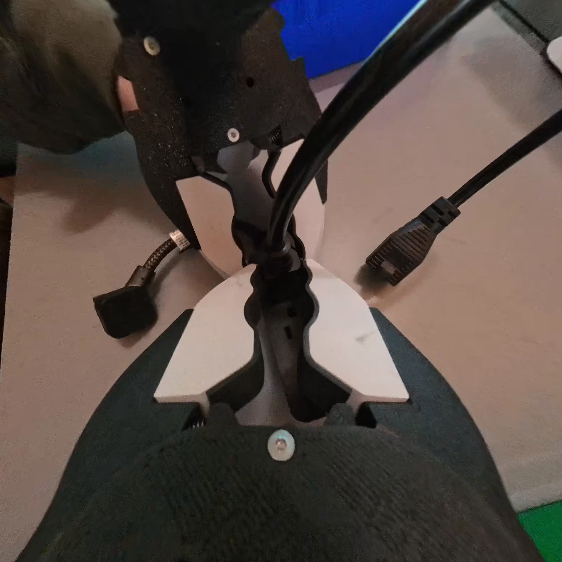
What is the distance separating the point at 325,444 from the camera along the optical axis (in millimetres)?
50

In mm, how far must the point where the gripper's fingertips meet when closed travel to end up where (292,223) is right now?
32

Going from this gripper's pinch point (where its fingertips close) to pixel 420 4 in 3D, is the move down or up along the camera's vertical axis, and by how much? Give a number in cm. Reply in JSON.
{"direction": "up", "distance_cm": 4.4}

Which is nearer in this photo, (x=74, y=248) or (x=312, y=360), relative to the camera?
(x=312, y=360)

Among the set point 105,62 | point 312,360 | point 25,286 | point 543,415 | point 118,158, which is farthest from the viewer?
point 118,158

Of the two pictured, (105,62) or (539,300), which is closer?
(105,62)

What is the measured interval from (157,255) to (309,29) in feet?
0.819

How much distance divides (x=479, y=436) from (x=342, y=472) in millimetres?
36

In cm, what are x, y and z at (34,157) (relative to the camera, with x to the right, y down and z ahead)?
(-27.9, -14.0, 26.7)

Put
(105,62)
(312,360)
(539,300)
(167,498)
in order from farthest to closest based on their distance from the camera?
1. (539,300)
2. (105,62)
3. (312,360)
4. (167,498)

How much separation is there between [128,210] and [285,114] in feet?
0.630

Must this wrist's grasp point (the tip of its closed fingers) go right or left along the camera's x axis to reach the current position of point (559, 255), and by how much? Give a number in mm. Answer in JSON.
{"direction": "right", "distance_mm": 219}

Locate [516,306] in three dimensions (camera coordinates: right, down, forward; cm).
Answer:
(17.6, 1.9, 17.7)

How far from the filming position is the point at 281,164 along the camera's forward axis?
134 millimetres

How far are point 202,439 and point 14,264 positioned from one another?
0.299 m

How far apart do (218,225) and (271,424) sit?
0.140 meters

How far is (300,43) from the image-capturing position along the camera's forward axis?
0.228 m

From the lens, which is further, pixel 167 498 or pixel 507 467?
pixel 507 467

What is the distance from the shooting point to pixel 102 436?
0.179 feet

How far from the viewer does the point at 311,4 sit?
0.202 m

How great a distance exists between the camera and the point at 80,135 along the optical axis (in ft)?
0.615

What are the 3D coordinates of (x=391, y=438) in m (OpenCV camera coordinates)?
(0.024, 0.034, 0.051)

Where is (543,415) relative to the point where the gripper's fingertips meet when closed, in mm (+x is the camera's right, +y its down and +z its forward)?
(171, 96, 10)

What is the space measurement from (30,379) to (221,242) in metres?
0.198

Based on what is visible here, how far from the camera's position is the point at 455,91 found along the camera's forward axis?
0.247 m

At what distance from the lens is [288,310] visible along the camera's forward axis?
0.151m

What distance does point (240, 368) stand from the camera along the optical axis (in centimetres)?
7.0
